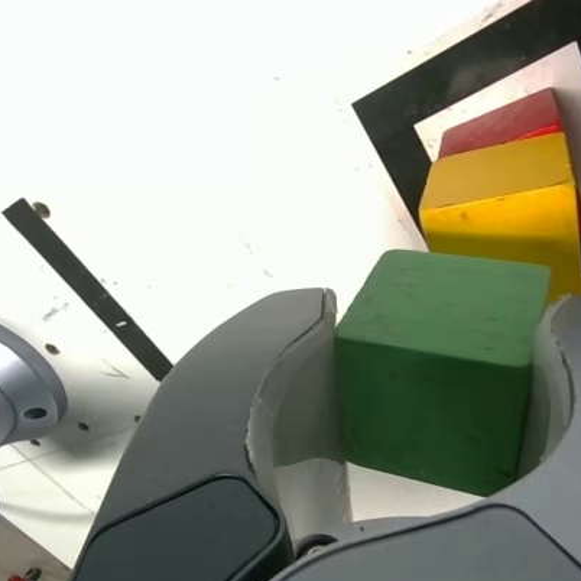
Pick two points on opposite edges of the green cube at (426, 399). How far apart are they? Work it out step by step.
True span ≈ 5.0 cm
Edge pixels: (413, 479), (451, 257)
Apparent span = √((451 − 413)² + (479 − 257)²) = 225 px
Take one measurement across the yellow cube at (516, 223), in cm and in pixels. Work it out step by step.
True span ≈ 4.0 cm
Edge pixels: (427, 243), (577, 211)
Apparent span = √((577 − 427)² + (243 − 211)²) = 153 px
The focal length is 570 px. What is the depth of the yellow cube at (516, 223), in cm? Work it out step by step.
Distance = focal length × true span ÷ apparent span = 570 × 4.0 ÷ 153 = 14.9 cm
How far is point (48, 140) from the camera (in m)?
0.258
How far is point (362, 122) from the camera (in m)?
0.222
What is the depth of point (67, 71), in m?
0.236
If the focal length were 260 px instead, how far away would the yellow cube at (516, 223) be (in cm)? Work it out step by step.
Distance = focal length × true span ÷ apparent span = 260 × 4.0 ÷ 153 = 6.8 cm
